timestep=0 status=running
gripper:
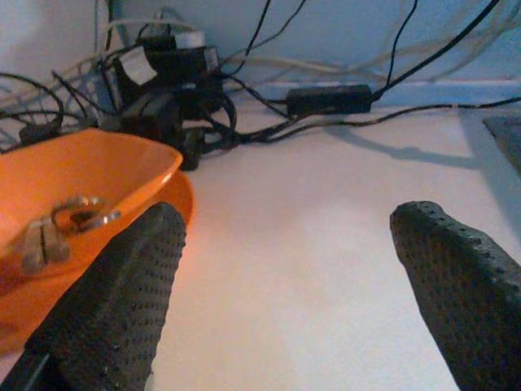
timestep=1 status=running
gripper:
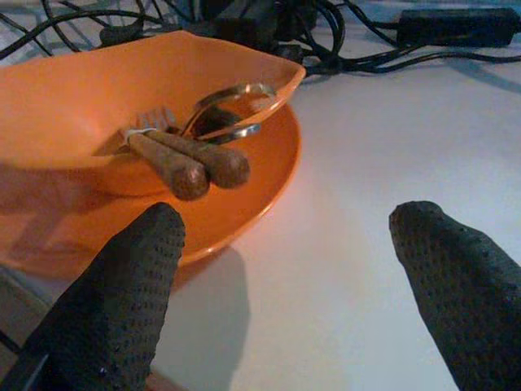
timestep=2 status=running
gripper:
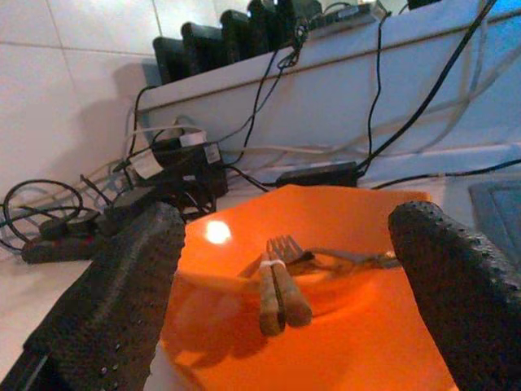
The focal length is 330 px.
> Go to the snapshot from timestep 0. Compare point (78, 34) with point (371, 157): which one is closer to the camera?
point (371, 157)
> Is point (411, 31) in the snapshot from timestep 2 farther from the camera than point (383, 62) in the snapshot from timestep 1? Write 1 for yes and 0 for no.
1
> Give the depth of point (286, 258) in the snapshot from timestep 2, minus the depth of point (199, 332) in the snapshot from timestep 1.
12.1 centimetres
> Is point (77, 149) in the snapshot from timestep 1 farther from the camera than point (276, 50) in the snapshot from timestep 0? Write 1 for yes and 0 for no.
0
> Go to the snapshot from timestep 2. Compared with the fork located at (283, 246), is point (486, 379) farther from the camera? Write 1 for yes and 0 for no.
0
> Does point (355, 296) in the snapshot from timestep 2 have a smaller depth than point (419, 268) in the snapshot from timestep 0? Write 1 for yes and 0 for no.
0
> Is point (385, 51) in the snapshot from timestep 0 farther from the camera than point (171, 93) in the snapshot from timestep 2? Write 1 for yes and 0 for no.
0
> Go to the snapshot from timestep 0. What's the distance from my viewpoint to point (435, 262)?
approximately 7.8 centimetres
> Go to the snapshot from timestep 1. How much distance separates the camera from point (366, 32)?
approximately 46.8 centimetres
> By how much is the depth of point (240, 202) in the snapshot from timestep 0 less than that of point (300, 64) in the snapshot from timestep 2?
21.4 centimetres
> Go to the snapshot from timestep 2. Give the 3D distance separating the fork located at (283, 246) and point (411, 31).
approximately 35.9 centimetres
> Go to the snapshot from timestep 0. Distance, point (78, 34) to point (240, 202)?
approximately 47.3 centimetres
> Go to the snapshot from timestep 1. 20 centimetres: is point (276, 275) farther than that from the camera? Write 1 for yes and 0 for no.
0
